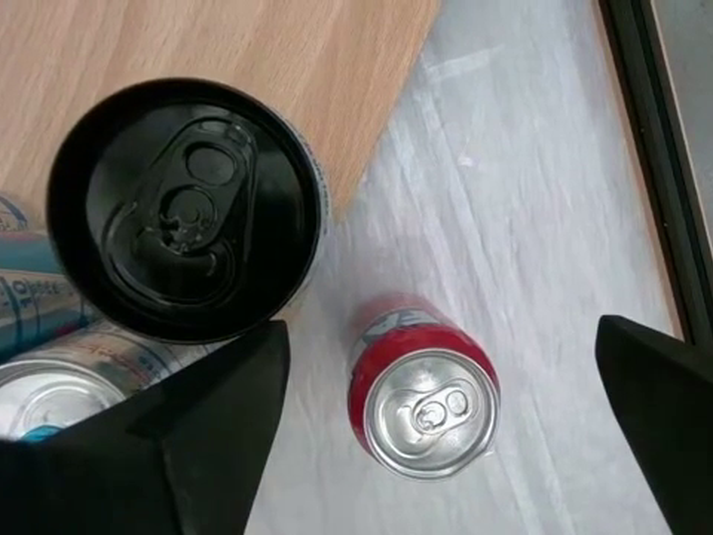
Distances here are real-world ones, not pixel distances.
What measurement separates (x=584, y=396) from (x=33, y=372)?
0.312 meters

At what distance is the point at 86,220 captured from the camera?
105 millimetres

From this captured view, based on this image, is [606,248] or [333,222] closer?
[333,222]

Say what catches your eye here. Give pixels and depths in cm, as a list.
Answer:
- small red can (422,394): 18.9 cm
- black-lidded can (184,208): 10.6 cm

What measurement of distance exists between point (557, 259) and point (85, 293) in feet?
0.926

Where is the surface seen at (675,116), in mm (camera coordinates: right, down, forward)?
(206, -98, 292)

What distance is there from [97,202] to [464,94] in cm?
24.9

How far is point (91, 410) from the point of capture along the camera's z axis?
133 mm

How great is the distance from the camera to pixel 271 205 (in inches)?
4.19

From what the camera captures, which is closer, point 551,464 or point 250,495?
point 250,495

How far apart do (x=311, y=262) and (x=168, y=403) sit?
0.046 meters

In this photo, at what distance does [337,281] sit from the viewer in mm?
307

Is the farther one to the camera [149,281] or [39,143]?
[39,143]

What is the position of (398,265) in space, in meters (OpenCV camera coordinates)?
(0.028, -0.002, 0.308)

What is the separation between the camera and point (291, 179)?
106 mm

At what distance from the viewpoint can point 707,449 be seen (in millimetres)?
73

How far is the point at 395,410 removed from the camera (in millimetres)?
189

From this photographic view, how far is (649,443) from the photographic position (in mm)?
87
